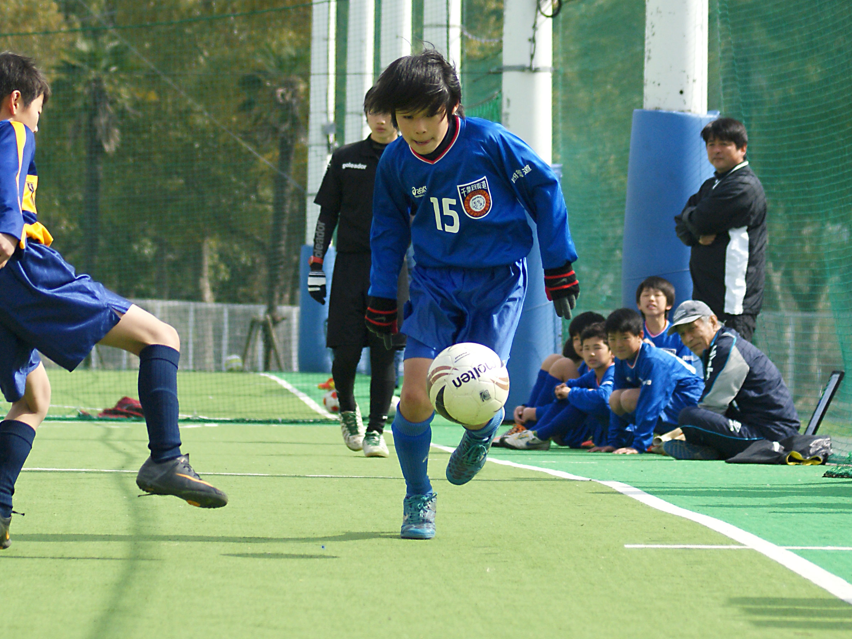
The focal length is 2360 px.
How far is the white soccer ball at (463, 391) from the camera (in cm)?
793.0
